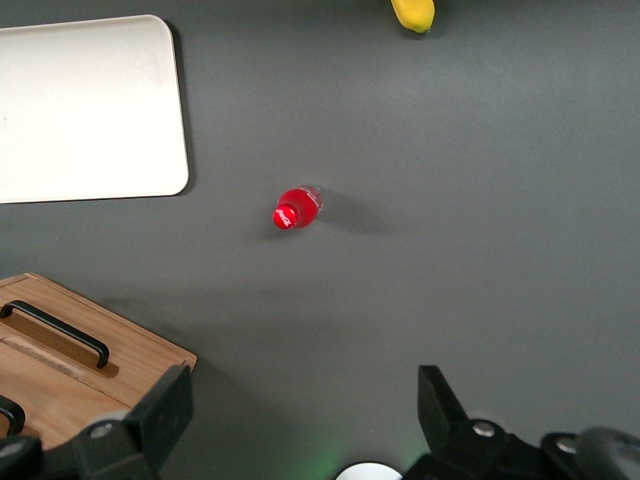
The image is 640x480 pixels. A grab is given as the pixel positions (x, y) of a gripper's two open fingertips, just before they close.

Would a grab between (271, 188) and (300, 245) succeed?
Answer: Yes

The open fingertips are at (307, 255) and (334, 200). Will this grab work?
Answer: No

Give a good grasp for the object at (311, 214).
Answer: [[280, 193], [309, 230]]

